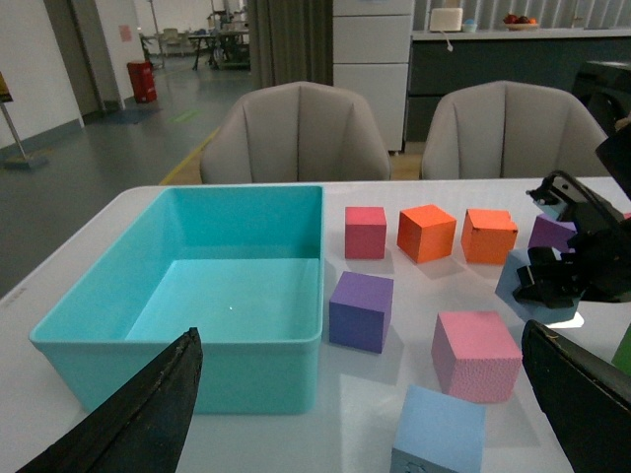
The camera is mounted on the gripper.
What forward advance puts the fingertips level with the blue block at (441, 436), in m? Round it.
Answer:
0.09m in the pointing direction.
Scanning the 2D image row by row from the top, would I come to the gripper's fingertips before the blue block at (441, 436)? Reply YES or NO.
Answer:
YES.
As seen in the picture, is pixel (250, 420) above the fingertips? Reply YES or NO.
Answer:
NO.
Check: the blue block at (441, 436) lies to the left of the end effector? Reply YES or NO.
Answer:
NO
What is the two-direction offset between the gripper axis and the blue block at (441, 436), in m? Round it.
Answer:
Go 0.08m to the right and 0.19m down.
